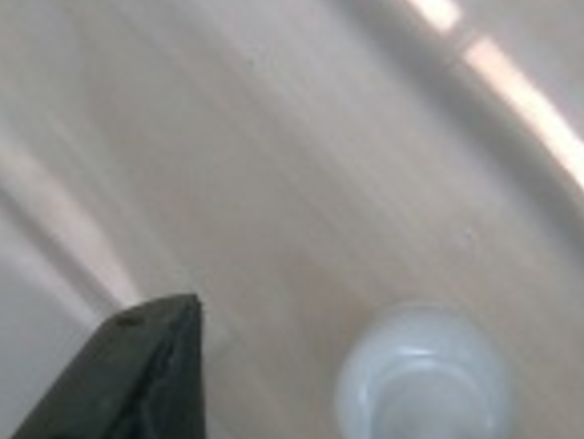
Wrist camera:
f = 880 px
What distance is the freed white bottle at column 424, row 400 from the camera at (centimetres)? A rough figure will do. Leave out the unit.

13

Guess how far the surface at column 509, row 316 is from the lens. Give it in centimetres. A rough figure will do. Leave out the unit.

19

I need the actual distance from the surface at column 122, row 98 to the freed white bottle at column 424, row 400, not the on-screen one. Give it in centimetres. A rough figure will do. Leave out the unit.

11

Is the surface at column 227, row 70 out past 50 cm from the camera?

No.

